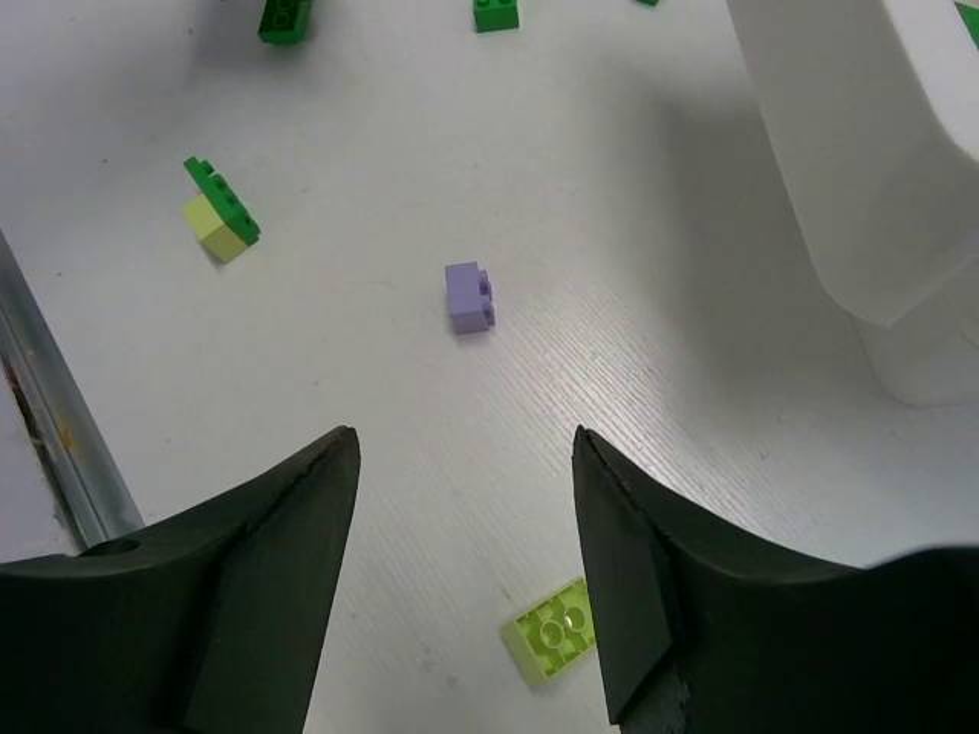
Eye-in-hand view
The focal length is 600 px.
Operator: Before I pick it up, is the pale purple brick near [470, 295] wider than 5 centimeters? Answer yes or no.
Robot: no
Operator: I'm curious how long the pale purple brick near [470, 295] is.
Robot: ~4.1 centimeters
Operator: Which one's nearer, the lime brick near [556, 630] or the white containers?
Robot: the white containers
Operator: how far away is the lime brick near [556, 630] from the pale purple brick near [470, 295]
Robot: ~18.3 centimeters
